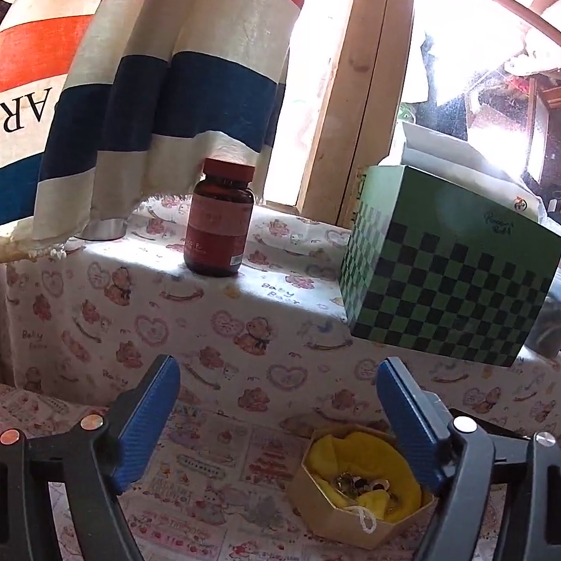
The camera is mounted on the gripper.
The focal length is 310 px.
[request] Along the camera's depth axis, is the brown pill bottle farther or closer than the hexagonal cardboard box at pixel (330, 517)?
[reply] Farther.
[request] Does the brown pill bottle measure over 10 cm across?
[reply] No.
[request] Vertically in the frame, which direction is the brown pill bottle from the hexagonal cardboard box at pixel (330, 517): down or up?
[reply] Up.
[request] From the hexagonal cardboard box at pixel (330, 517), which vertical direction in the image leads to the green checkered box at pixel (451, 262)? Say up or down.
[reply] Up.
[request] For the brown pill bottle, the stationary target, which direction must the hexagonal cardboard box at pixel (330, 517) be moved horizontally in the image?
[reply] Left.
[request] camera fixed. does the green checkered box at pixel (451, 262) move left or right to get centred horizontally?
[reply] Left.
